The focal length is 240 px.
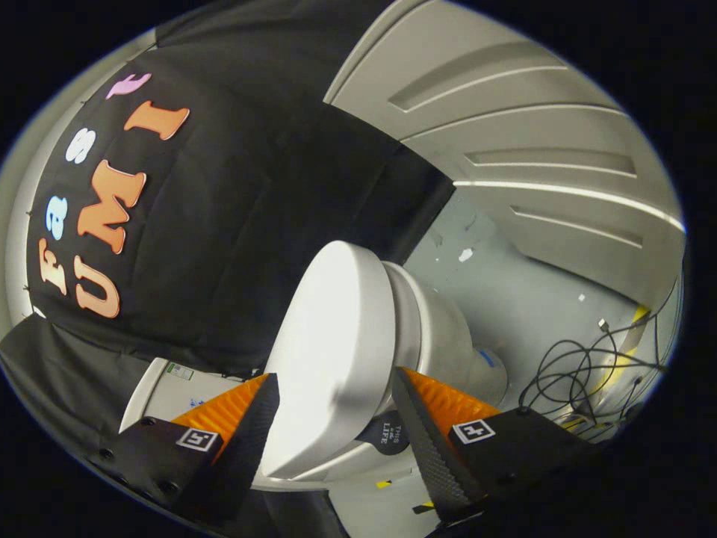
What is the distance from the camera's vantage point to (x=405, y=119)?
0.719 feet

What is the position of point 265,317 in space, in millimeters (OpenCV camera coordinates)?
(-406, 242, 999)

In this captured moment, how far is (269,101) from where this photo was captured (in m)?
0.630

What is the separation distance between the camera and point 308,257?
925 millimetres

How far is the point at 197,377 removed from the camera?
0.418 metres

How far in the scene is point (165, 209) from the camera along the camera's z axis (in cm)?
67.7

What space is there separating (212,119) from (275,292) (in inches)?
32.81

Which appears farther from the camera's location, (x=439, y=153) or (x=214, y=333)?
(x=214, y=333)

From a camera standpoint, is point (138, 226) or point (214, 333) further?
point (214, 333)

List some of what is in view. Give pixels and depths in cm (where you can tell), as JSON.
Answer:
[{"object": "grey floor", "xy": [520, 298], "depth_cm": 38.8}, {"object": "pale panelled wall", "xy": [520, 149]}, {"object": "toilet lid", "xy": [334, 350]}]

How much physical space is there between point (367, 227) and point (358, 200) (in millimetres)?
125

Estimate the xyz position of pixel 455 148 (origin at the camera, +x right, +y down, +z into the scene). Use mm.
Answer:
(111, -154, 227)

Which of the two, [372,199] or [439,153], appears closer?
[439,153]

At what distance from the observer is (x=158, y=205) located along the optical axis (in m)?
0.660

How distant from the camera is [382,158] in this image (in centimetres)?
83.2

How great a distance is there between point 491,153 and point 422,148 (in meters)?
0.108

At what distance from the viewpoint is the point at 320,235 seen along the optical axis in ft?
2.949

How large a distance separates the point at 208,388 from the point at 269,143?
0.865 meters
